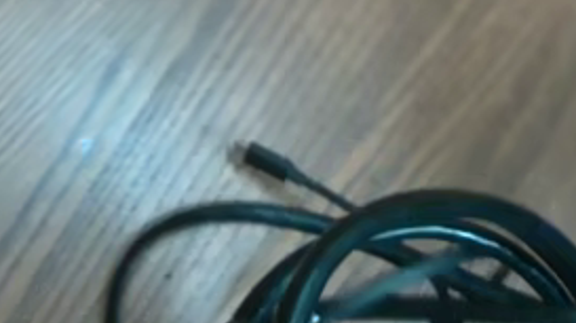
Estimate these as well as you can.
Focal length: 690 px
Prompt: Roughly how far is the spot at x=5, y=311 from the spot at x=300, y=140 in the actual scene?
A: 59.5 centimeters B: 16.0 centimeters C: 8.3 centimeters D: 30.8 centimeters
Response: B: 16.0 centimeters

Prompt: Determine the additional camera distance of the spot at x=448, y=13 over the spot at x=62, y=172.
A: 13.7 centimeters B: 6.2 centimeters C: 65.8 centimeters D: 30.0 centimeters
Response: B: 6.2 centimeters

Prompt: I'd like the distance from the camera to the spot at x=5, y=311.
A: 17.4 centimeters B: 30.9 centimeters C: 9.8 centimeters
Response: B: 30.9 centimeters

Prompt: What's the range from the camera to the spot at x=336, y=104?
A: 36.1 centimeters B: 18.2 centimeters C: 25.6 centimeters
Response: A: 36.1 centimeters

